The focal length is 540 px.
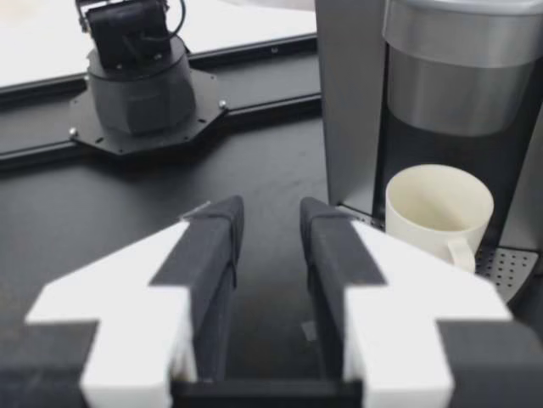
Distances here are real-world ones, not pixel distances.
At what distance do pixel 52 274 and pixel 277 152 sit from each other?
0.293 meters

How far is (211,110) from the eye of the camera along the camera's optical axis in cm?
69.5

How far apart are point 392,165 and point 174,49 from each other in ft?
1.096

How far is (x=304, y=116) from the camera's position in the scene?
72.1 centimetres

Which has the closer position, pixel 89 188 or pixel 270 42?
pixel 89 188

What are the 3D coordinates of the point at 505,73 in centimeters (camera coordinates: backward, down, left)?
(-30.1, -7.7, -13.2)

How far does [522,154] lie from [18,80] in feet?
2.394

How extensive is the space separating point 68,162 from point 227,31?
1.268 feet

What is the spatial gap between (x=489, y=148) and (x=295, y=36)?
1.612 ft

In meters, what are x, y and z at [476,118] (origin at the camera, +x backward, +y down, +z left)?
(-0.325, -0.056, -0.125)

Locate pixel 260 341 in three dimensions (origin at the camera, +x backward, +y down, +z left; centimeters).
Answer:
(-46.7, 11.2, 0.8)

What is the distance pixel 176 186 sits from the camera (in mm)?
630

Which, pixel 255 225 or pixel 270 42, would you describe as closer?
pixel 255 225

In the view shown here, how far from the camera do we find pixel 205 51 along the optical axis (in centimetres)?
83.5

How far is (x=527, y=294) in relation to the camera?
487mm

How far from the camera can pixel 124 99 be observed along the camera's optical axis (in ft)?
2.117

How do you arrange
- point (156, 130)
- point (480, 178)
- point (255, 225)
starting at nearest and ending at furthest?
point (480, 178), point (255, 225), point (156, 130)

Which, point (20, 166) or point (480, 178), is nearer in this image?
point (480, 178)

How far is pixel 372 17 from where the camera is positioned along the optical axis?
387mm

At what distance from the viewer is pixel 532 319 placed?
46.8cm

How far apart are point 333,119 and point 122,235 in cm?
25.8

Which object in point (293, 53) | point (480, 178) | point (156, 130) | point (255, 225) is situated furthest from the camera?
point (293, 53)

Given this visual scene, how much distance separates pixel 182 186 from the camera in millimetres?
629
